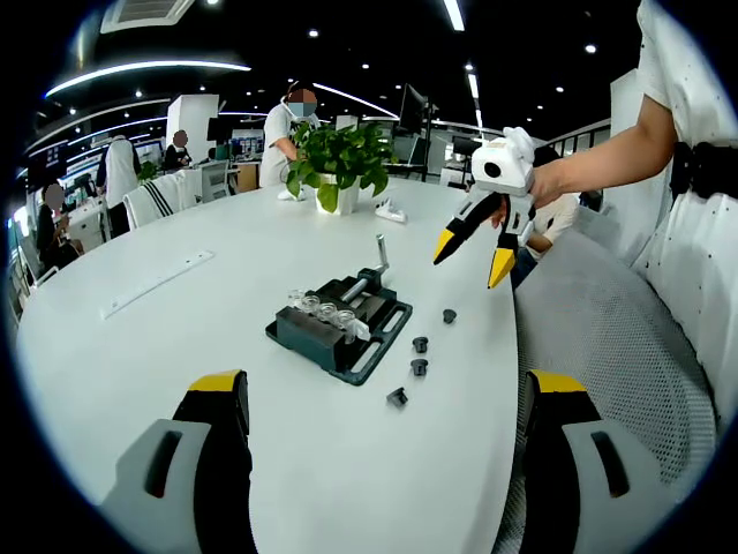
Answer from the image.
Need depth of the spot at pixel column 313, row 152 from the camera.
64.6 centimeters
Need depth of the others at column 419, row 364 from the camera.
23.6 centimeters
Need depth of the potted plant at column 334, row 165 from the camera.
64.0 centimeters
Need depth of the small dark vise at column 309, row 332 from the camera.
22.2 centimeters
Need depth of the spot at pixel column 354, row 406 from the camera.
19.7 centimeters
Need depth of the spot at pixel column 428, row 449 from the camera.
16.1 centimeters
